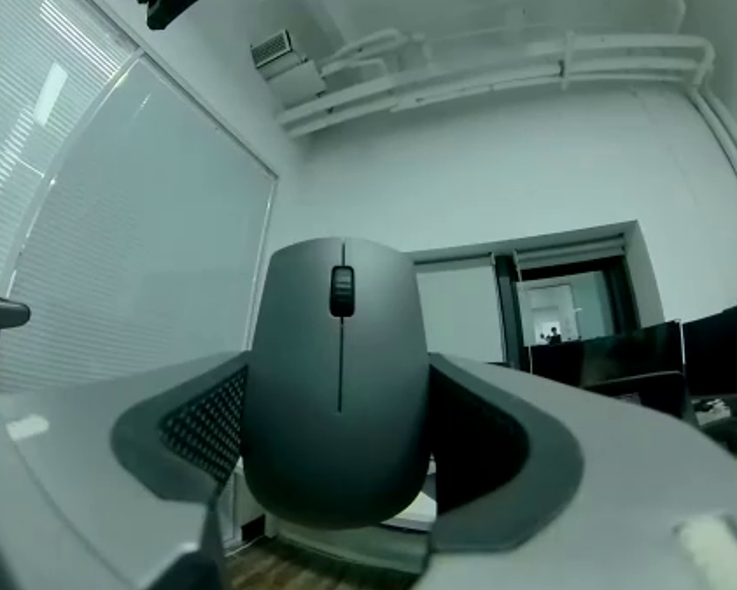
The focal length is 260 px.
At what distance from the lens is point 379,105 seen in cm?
149.1

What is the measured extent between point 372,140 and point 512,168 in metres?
1.05

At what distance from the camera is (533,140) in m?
1.37

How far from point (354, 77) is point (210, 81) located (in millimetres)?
1220

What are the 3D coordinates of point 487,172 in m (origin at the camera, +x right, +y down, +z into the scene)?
(0.748, -0.715, 1.440)

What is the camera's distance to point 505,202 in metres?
1.37

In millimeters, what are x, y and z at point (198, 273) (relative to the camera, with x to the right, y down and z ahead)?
(-832, -73, 1153)

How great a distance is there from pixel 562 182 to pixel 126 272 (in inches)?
87.10

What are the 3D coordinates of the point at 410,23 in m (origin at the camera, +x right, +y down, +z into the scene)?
(0.392, -2.038, 1.363)

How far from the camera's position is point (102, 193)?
2.192 ft

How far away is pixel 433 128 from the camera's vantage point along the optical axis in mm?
1634

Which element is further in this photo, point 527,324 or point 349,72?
point 349,72

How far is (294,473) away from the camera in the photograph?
0.295ft

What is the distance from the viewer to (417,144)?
1.65m

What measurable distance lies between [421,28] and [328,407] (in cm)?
248.3

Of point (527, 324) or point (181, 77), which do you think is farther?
point (527, 324)

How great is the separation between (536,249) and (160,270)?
6.397 feet

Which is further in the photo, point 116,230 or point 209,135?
point 209,135

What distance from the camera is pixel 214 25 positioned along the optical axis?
91.8 centimetres

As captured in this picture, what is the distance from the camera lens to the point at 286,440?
93mm

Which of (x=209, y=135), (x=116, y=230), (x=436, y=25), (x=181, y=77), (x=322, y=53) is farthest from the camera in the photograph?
(x=322, y=53)

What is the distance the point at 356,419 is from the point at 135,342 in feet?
4.00

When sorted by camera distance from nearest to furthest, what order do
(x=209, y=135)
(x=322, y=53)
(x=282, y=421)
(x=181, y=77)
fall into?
(x=282, y=421) → (x=181, y=77) → (x=209, y=135) → (x=322, y=53)
